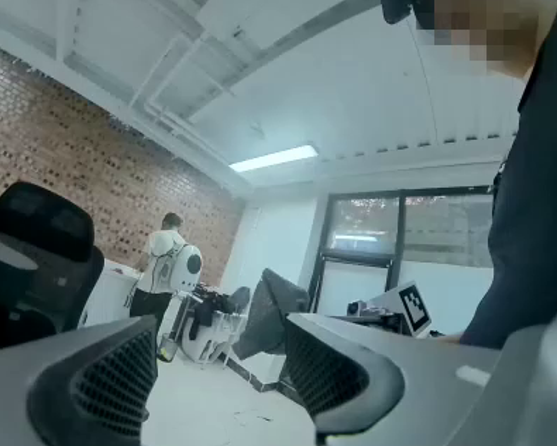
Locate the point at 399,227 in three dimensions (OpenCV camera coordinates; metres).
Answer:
(1.463, 0.063, 2.537)

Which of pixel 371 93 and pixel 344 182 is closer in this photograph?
pixel 371 93

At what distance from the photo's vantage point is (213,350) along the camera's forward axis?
2.443 m

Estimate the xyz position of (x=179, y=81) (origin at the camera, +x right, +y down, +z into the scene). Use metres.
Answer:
(-1.039, -1.632, 1.961)

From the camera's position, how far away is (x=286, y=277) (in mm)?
2753

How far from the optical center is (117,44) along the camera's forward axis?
1.434m

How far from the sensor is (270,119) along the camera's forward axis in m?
2.363

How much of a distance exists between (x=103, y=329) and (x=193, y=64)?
2177 mm

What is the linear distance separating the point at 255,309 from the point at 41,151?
2857 millimetres

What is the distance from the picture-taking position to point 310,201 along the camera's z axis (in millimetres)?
3037

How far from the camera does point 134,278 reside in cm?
185.3

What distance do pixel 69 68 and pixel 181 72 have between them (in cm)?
149.0

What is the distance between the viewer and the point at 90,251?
20.52 inches

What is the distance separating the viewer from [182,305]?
2.612m

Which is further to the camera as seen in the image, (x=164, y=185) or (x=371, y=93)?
(x=164, y=185)

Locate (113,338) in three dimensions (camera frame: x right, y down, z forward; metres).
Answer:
(-0.050, 0.038, 0.050)

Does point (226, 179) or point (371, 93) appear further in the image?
point (226, 179)

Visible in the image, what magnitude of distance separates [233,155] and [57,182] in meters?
2.329

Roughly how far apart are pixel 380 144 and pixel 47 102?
3.912 m

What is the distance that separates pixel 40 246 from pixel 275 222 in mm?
2913

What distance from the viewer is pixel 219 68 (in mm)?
1767
